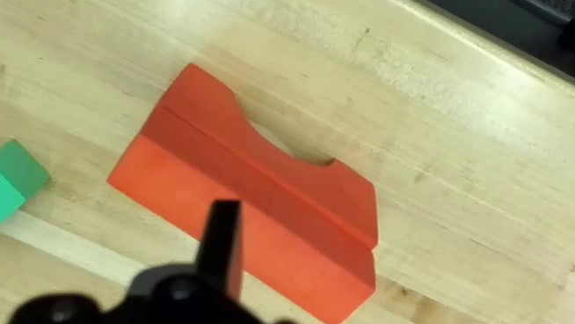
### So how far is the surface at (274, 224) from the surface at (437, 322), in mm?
Estimated: 225 millimetres.

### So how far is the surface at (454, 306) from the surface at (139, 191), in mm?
Estimated: 275 millimetres.

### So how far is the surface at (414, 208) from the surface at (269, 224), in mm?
Estimated: 157 millimetres.

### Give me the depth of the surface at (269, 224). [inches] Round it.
13 inches.

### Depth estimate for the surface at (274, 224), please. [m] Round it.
Around 0.33 metres.

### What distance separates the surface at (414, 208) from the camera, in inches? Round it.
Looks like 18 inches.

